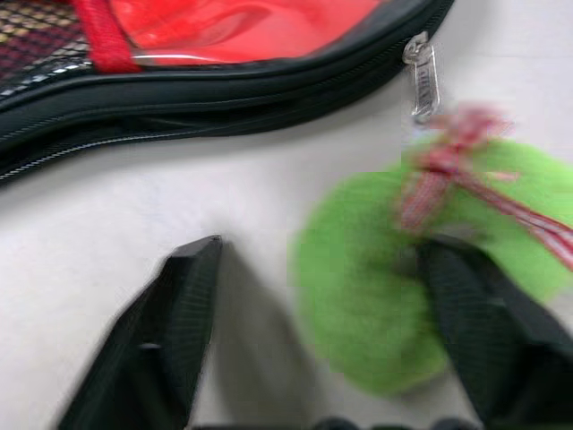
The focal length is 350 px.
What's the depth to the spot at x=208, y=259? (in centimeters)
8.4 centimetres
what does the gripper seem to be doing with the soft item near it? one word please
grasping
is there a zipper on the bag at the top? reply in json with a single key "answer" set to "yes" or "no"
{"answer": "yes"}
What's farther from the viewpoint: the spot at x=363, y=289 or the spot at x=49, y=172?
The spot at x=49, y=172
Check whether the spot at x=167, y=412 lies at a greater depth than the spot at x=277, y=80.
No
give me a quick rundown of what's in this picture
two dark gripper fingers reach in from the bottom over a pale surface, with the right one over a fuzzy green item that has a red and white string or ribbon on it. along the top there's part of a black-edged bag with a shiny red panel, some mesh and a metal zipper pull. the green item and the gripper look a bit blurry.
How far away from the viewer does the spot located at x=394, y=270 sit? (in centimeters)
9.3 centimetres
